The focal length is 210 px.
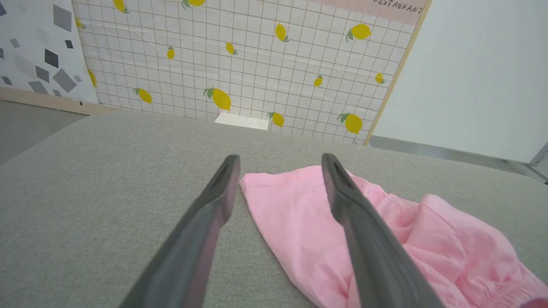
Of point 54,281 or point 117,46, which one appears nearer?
point 54,281

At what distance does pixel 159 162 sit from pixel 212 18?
0.651m

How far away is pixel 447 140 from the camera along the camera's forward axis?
44.62 inches

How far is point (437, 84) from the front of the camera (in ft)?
3.208

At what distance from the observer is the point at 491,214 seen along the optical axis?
0.306 m

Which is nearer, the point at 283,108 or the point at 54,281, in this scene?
the point at 54,281

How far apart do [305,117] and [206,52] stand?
473 millimetres

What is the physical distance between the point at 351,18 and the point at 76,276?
896 millimetres

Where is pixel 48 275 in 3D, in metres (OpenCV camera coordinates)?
(-0.190, 0.111, 0.166)

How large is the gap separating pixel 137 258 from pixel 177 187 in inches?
3.62

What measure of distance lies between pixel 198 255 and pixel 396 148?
1.331m

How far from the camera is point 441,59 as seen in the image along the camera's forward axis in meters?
0.918

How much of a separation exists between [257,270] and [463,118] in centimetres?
136.3

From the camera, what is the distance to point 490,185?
15.17 inches

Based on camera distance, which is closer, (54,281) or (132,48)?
(54,281)

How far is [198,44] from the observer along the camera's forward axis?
789 mm

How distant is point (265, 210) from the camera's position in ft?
0.805

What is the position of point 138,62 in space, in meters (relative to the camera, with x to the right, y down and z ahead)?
(-0.535, -0.337, 0.838)

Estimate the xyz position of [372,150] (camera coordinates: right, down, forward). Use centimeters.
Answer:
(20.8, 1.0, 43.2)

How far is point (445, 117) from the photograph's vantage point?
106.4cm

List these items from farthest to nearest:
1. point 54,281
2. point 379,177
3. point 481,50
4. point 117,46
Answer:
point 481,50
point 117,46
point 379,177
point 54,281

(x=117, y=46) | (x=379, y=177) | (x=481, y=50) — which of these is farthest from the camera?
(x=481, y=50)

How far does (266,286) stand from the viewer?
18.2cm
